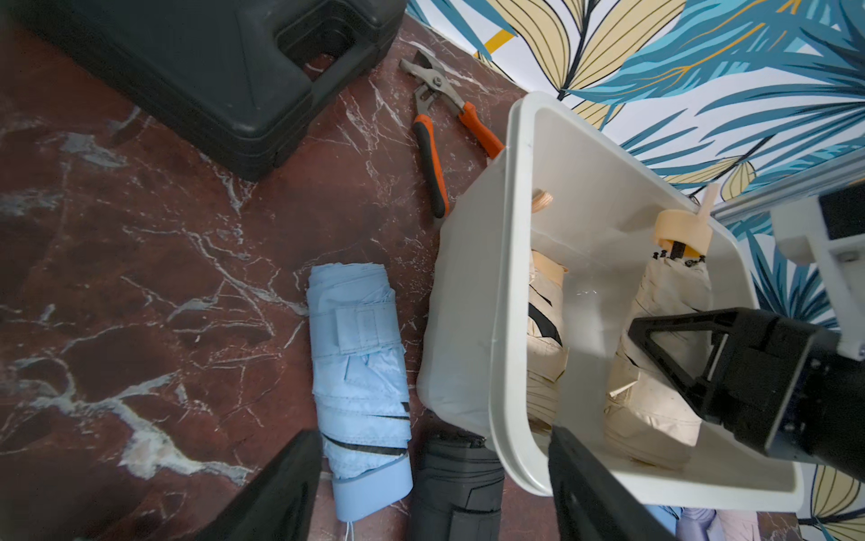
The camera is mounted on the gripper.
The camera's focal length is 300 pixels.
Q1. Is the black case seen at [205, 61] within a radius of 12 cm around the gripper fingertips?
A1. Nope

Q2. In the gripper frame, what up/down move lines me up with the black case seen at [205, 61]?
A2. 11.1 cm up

